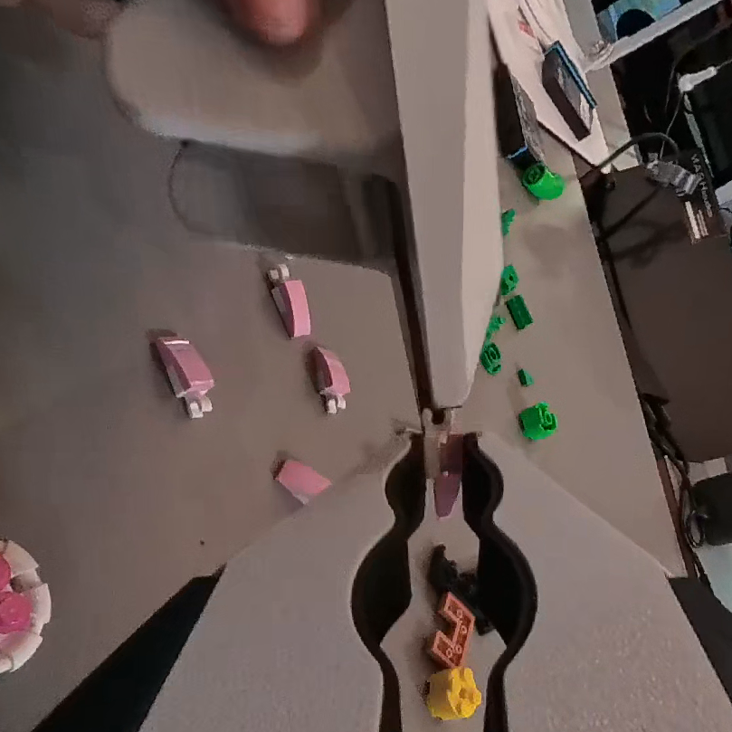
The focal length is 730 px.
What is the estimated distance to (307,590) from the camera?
0.09 m

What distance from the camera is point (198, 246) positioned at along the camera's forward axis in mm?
225

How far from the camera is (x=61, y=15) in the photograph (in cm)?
17.2

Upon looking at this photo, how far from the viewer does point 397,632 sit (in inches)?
8.63

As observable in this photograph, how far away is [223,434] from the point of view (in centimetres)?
20.2

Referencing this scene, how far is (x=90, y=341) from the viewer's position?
0.18 meters

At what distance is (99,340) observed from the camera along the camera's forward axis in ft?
0.61

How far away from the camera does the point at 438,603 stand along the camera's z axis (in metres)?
0.24

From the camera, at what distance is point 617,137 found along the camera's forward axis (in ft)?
2.18
